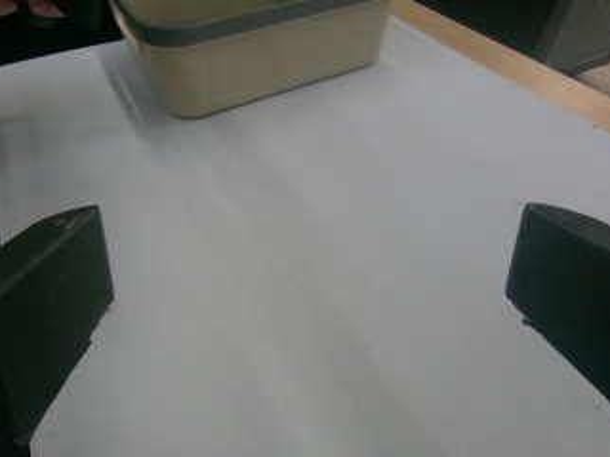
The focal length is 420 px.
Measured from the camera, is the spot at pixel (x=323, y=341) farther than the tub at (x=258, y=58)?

No.

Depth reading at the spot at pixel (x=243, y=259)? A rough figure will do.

283 mm, roughly.

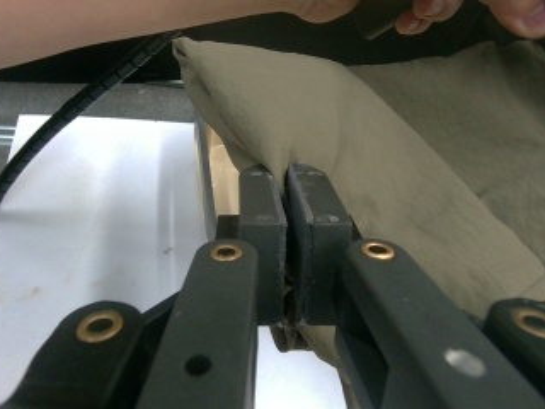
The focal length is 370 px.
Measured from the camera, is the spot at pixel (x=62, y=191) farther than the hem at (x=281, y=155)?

Yes.

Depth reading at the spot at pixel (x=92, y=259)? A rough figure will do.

276 mm, roughly.

